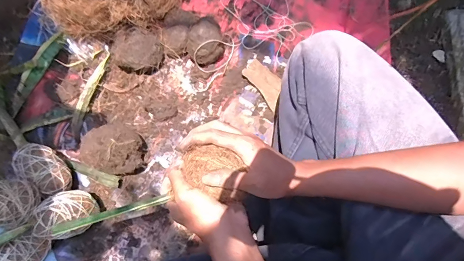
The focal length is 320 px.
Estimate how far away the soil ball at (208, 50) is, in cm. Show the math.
Edges: (205, 17), (205, 65)
Actual span ≈ 9.3 cm
Apparent span = 65 − 17 = 48 px
Distance from the camera = focal length × actual span ÷ apparent span = 320 × 9.3 ÷ 48 = 62.0 cm
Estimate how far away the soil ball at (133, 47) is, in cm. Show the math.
Edges: (110, 49), (163, 49)
Actual span ≈ 10.1 cm
Apparent span = 163 − 110 = 53 px
Distance from the camera = focal length × actual span ÷ apparent span = 320 × 10.1 ÷ 53 = 61.0 cm
